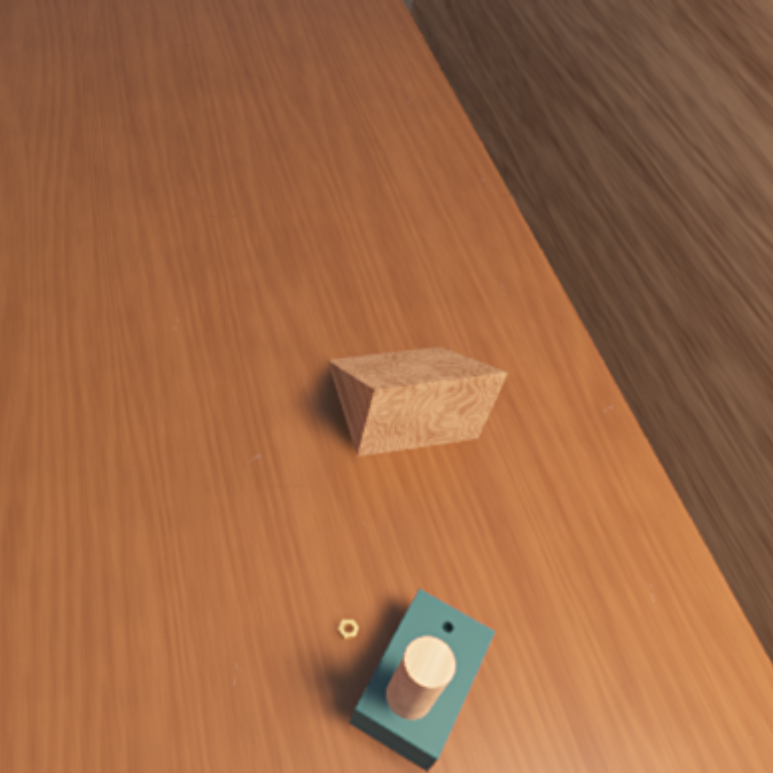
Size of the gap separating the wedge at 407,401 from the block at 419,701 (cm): 10
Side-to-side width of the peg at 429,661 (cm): 2
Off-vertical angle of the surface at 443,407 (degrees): 0
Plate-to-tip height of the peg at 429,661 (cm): 5
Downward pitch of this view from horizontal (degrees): 51
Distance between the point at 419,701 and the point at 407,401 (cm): 18
